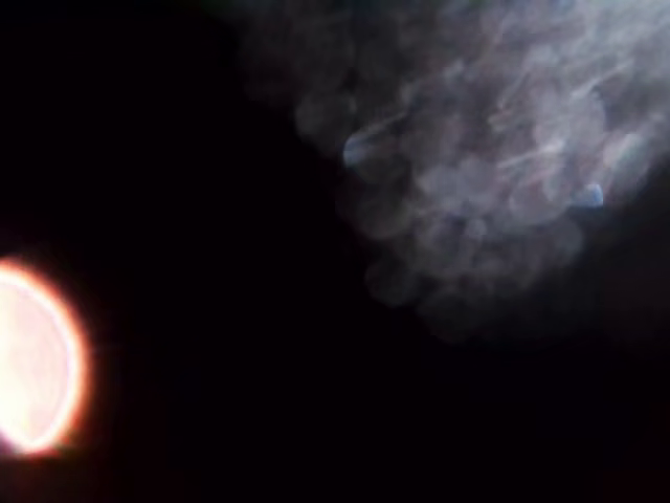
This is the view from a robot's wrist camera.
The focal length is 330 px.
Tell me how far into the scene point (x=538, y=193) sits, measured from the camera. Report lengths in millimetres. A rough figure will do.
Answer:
approximately 131 millimetres
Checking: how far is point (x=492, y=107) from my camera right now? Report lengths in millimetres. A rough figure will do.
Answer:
approximately 129 millimetres
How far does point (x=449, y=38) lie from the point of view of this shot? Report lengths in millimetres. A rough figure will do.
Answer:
approximately 120 millimetres
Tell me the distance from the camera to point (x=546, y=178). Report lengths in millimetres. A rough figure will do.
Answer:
approximately 131 millimetres
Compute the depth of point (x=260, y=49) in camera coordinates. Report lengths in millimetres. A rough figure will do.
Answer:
approximately 115 millimetres
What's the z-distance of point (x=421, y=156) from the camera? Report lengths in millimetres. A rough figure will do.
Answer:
approximately 129 millimetres
